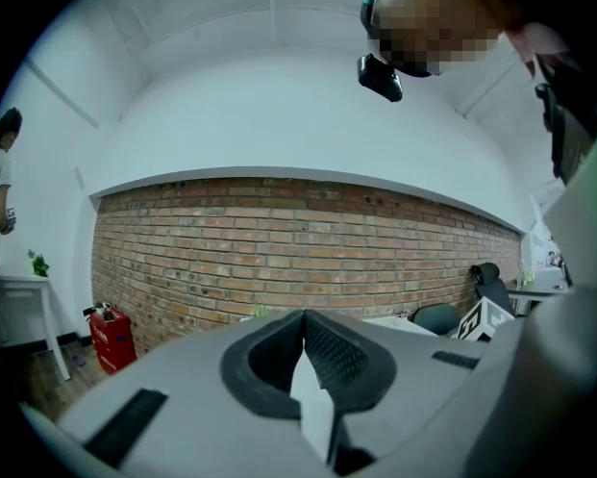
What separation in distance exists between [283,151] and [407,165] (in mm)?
636

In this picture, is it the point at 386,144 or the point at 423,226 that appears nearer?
the point at 386,144

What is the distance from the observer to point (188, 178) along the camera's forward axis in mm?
640

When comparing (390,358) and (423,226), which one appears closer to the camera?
(390,358)

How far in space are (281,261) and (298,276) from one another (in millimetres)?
106

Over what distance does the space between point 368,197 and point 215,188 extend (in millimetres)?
825

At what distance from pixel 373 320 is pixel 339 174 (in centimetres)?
71.1

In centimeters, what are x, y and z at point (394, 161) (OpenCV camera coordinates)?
(48.6, -39.9, 60.4)

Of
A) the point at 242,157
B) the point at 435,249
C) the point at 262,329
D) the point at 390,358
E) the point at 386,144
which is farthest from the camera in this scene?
the point at 435,249

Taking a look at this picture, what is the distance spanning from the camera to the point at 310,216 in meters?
0.694

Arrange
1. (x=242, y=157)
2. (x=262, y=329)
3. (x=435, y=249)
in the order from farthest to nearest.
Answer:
(x=435, y=249) → (x=242, y=157) → (x=262, y=329)

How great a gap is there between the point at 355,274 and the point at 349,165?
0.505 meters

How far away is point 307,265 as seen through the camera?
658 mm

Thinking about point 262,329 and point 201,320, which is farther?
point 201,320

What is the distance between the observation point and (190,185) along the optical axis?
704 millimetres

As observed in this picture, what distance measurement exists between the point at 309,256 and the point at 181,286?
68.4 cm

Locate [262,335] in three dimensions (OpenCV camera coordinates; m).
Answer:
(-0.020, 0.053, 0.071)

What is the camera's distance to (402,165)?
1.977 feet

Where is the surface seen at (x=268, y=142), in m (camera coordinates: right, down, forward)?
(-0.138, -0.441, 0.589)

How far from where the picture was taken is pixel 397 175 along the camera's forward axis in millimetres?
592

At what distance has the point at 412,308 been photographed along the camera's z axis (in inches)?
24.94

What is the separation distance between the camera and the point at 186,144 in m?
0.583

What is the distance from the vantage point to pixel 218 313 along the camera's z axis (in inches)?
24.01
